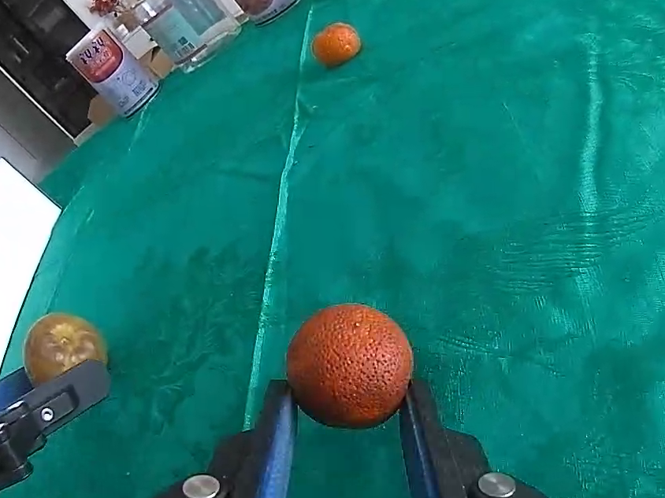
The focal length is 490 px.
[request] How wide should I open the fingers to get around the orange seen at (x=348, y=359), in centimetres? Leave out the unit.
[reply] 3.0
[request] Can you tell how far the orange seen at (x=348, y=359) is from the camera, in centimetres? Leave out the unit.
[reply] 10.8
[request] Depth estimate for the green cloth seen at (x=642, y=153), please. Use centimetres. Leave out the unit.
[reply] 14.2
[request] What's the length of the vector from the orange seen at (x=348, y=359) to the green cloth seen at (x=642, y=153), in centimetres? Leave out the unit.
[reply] 12.4
